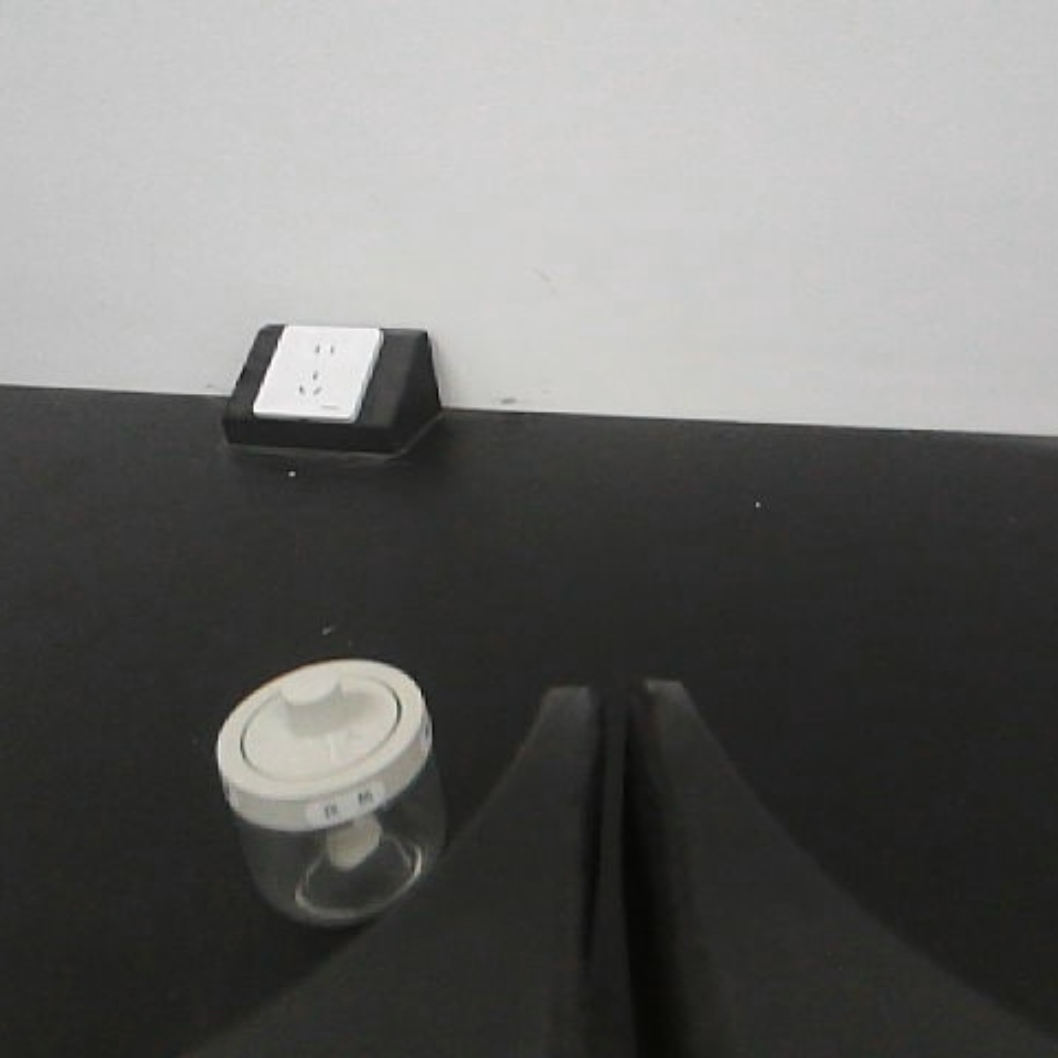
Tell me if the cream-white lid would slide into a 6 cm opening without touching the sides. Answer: No.
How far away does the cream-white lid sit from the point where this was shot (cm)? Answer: About 41.4 cm.
